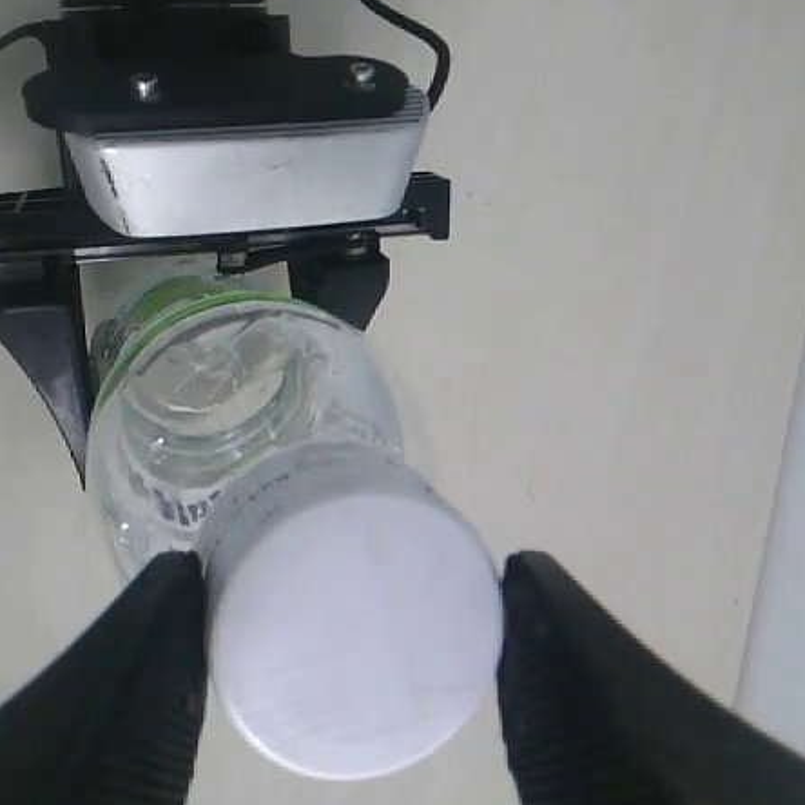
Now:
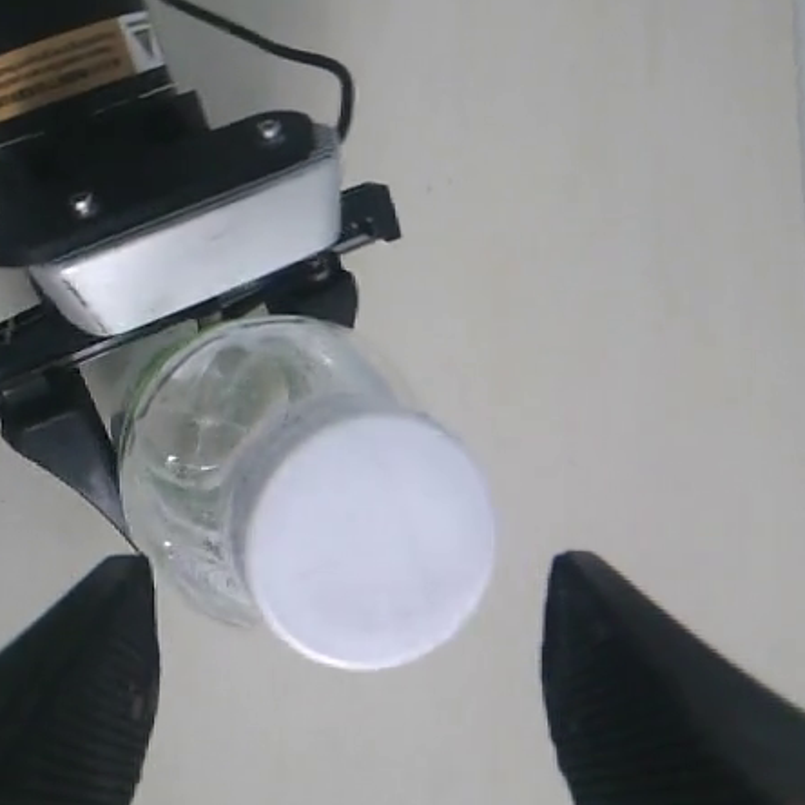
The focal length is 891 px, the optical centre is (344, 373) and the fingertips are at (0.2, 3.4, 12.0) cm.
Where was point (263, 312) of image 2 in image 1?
[285, 280]
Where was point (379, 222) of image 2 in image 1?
[431, 215]
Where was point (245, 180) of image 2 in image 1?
[323, 117]
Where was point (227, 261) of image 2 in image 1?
[277, 198]
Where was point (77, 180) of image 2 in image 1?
[141, 64]
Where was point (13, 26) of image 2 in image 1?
out of view
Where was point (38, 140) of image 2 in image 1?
[113, 13]
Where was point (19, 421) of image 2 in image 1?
[1, 300]
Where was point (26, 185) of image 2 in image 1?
[87, 52]
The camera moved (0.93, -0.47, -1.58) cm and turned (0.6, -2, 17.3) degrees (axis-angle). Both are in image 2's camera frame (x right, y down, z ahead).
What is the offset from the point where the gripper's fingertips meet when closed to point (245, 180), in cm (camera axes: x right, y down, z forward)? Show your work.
Match in image 1: (323, 117)
Lens distortion: small
Corrected for the turn = (323, 117) rotated by (-0.6, 2, -17.3) degrees = (280, 140)
Shift in y = 140 - 180 = -40 px
Pixels from centre = 140 - 373 = -233 px
Depth = (focal length * move down - pixels from centre * move ahead) / shift = (891 * (-0.47) - (-233) * (-1.58)) / (-40) = (-418.77 - 368.14) / (-40) = -786.91 / (-40) = 19.7 cm
Right of the camera = (x - centre x) * depth / focal length = (245 - 344) * 19.7 / 891 = -2.2 cm
Down from the camera = (y - centre y) * depth / focal length = (180 - 373) * 19.7 / 891 = -4.3 cm
Offset = (right, down, depth) - fingertips = (-2.2, -4.3, 19.7) - (0.2, 3.4, 12.0) = (-2.4, -7.7, 7.7) cm
Between the fingers? no
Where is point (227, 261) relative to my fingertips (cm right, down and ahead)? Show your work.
Match in image 1: (277, 198)
Lens distortion: small
Corrected for the turn = (277, 198) rotated by (-0.6, 2, -17.3) degrees = (261, 231)
Shift in x = 261 - 227 = 34 px
Pixels from centre = 261 - 344 = -83 px
Depth = (focal length * move right - pixels from centre * move ahead) / shift = (891 * 0.93 - (-83) * (-1.58)) / 34 = (828.63 - 131.14) / 34 = 697.49 / 34 = 20.5 cm
Right of the camera = (x - centre x) * depth / focal length = (227 - 344) * 20.5 / 891 = -2.7 cm
Down from the camera = (y - centre y) * depth / focal length = (261 - 373) * 20.5 / 891 = -2.6 cm
Offset = (right, down, depth) - fingertips = (-2.7, -2.6, 20.5) - (0.2, 3.4, 12.0) = (-2.9, -6.0, 8.5) cm
Between the fingers? no
